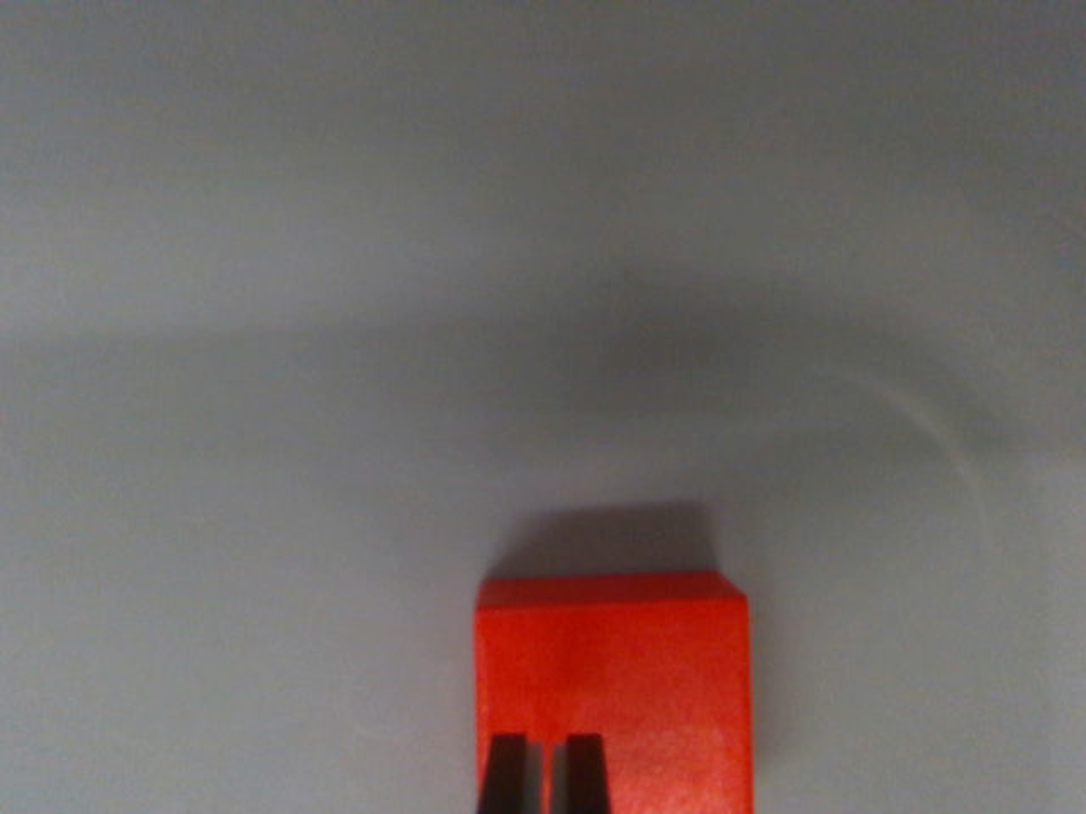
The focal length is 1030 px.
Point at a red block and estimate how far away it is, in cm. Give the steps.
Pixel: (635, 660)
Opposite edges: (478, 697), (749, 692)
Apparent size = √((749 - 478)² + (697 - 692)²) = 271 px
True size ≈ 4.5 cm
Distance from the camera = focal length × true size / apparent size = 1030 × 4.5 / 271 = 17.1 cm
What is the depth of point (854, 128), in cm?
18.5
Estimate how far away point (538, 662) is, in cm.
16.8
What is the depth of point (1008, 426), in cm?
19.0
